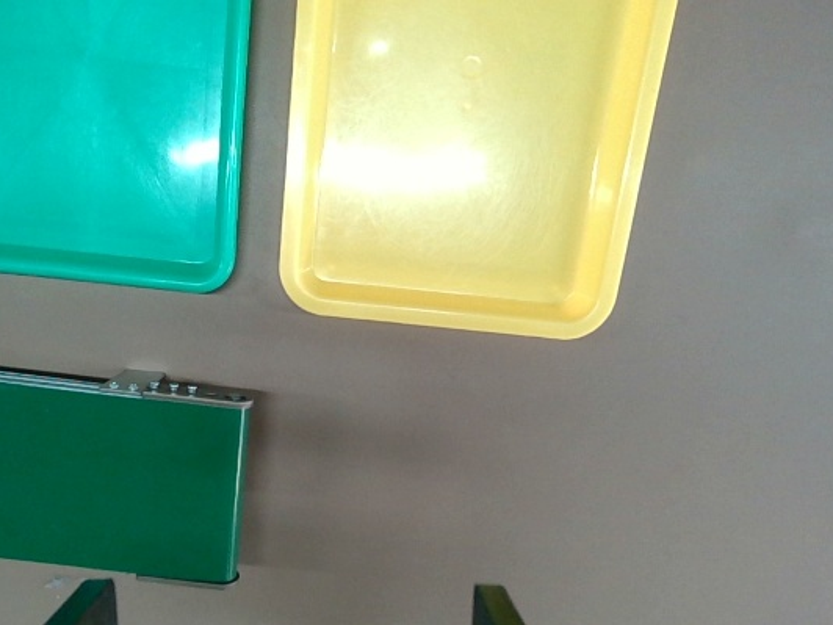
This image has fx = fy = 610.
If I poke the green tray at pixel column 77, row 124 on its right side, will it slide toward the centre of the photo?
No.
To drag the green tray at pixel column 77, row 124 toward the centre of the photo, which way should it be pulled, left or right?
Right.
